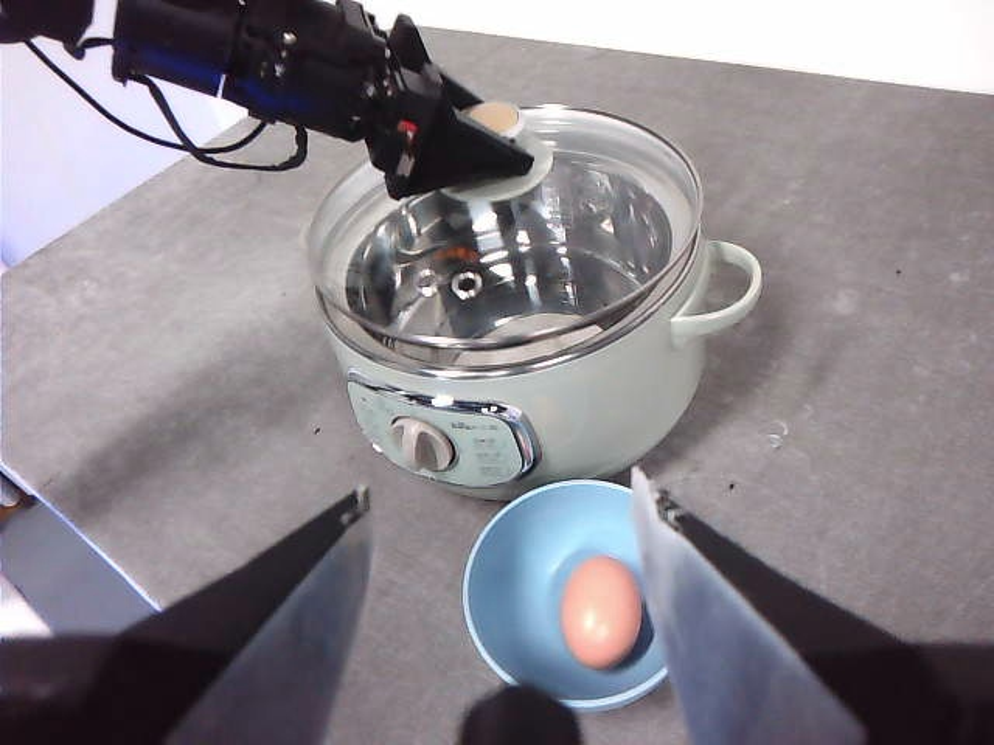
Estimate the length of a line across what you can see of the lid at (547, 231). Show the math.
Physical size ≈ 23.2 cm
Endpoints: (323, 309), (697, 180)
Apparent size = sqrt((697 - 323)^2 + (309 - 180)^2) = 396 px
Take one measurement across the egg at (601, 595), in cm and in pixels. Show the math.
Physical size ≈ 5.6 cm
Endpoints: (601, 556), (601, 668)
Apparent size = 668 - 556 = 112 px
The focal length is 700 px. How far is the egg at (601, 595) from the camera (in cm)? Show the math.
Depth = focal length * physical size / apparent size = 700 * 5.6 / 112 = 35.0 cm
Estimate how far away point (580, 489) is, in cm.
39.4
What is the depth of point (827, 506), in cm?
42.0
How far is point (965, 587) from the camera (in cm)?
37.6
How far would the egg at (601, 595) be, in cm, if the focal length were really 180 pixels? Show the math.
Depth = focal length * physical size / apparent size = 180 * 5.6 / 112 = 9.0 cm
